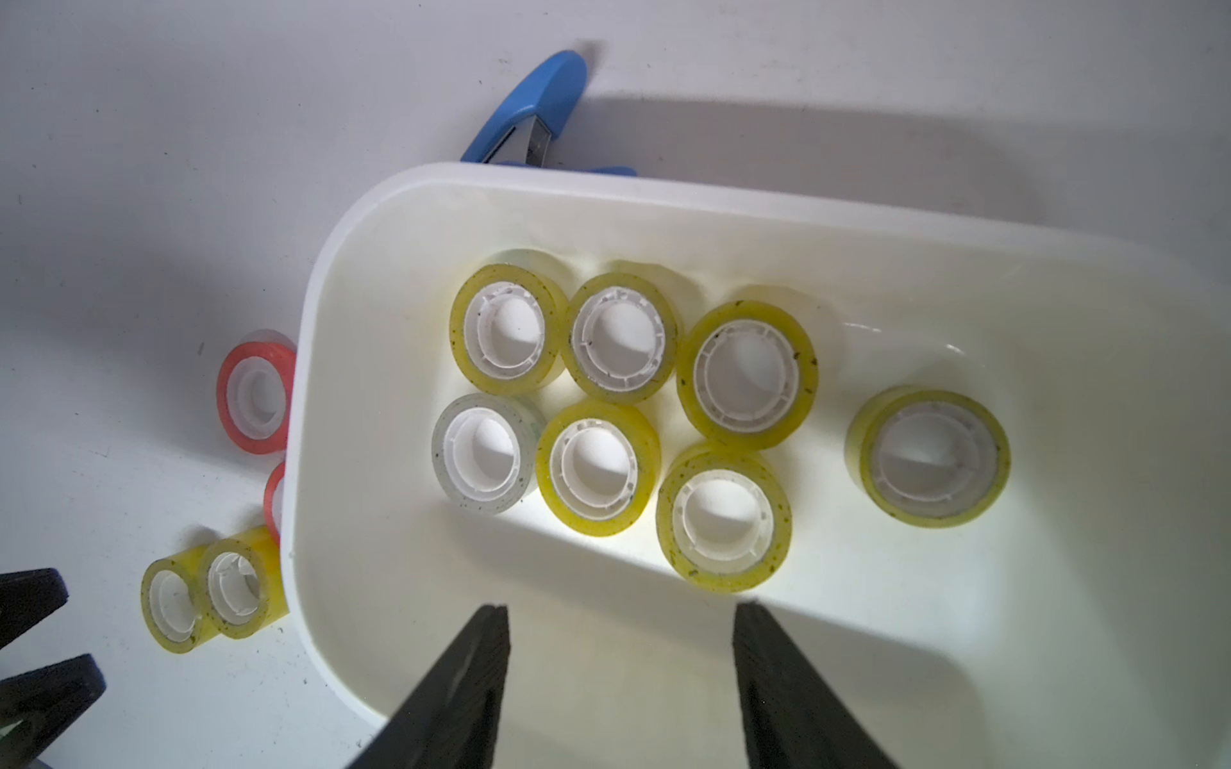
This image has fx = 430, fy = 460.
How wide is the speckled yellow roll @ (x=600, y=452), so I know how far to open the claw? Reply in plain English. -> Width-wise, the speckled yellow roll @ (x=600, y=452) comes in at 4.8 centimetres.
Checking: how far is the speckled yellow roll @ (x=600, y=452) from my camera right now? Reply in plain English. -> In camera coordinates, the speckled yellow roll @ (x=600, y=452) has a depth of 18.0 centimetres.
